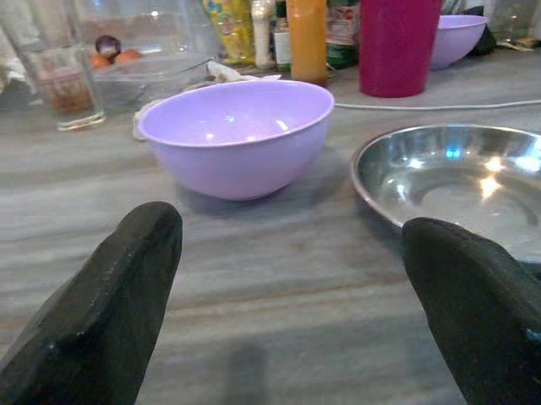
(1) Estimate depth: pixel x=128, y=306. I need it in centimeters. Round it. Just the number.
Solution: 6
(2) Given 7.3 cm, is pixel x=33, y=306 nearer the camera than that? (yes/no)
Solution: no
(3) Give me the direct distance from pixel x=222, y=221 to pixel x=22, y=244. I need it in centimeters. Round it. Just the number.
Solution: 14
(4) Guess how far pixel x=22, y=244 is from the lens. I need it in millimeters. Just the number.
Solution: 232
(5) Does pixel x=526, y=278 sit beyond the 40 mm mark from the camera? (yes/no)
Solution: yes
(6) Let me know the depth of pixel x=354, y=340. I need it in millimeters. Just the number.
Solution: 153
